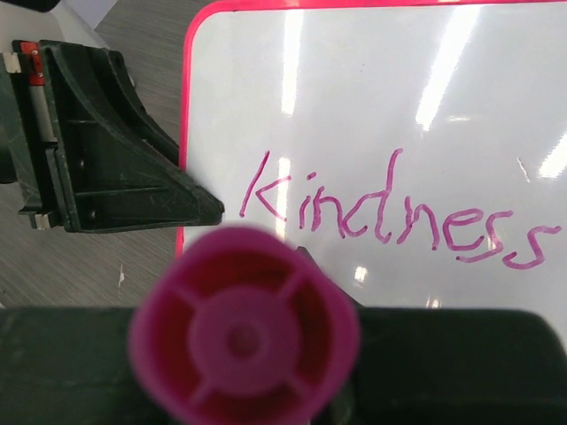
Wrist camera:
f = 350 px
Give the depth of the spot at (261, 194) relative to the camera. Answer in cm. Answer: Approximately 19.7 centimetres.
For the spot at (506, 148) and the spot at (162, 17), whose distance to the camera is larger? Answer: The spot at (162, 17).
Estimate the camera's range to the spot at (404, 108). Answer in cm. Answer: Approximately 15.8 centimetres.
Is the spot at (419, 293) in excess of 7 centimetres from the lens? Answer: Yes.
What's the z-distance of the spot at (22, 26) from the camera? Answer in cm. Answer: Approximately 18.0 centimetres.
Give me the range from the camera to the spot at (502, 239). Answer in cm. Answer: Approximately 15.0 centimetres.
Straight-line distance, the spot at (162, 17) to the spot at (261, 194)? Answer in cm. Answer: Approximately 43.5 centimetres.
